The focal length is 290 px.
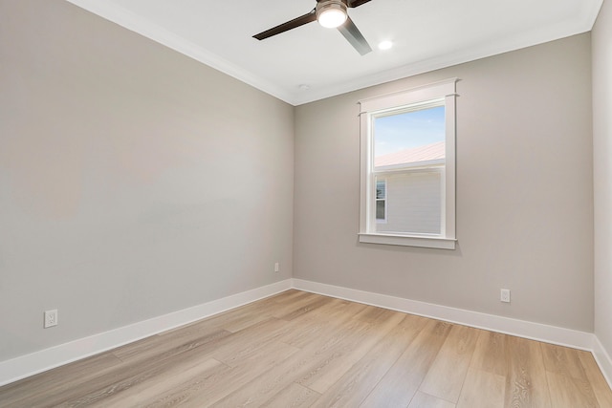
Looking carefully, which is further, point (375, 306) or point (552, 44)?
point (375, 306)

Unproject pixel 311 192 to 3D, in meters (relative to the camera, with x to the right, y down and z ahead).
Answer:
(0.07, -0.16, 4.04)

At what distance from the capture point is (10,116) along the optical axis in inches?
73.3

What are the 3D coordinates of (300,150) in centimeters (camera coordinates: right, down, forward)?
(-8, -78, 418)

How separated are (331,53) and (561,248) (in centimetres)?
279

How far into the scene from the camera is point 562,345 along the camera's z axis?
7.94ft

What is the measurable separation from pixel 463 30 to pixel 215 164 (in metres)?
2.70

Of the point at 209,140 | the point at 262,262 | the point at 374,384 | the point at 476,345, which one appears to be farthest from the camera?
the point at 262,262

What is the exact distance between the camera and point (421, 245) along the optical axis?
3.14 metres

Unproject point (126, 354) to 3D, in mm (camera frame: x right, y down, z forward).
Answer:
(-1389, 1163, 2234)

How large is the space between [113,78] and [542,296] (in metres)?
4.07

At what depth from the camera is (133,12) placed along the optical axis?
2.39 metres

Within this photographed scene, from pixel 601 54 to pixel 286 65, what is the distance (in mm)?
2709

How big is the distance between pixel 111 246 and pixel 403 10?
3.02 m

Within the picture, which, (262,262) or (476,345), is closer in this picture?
(476,345)

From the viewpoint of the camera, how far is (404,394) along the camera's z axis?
179 cm

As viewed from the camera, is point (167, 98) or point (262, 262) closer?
point (167, 98)

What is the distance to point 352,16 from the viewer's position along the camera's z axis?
2418 millimetres

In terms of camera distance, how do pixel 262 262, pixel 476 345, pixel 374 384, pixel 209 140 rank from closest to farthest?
pixel 374 384 → pixel 476 345 → pixel 209 140 → pixel 262 262

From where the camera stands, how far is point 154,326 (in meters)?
2.59

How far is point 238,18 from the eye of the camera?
2.46 metres

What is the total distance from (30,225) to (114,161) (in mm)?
697

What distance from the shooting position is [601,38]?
7.02 ft
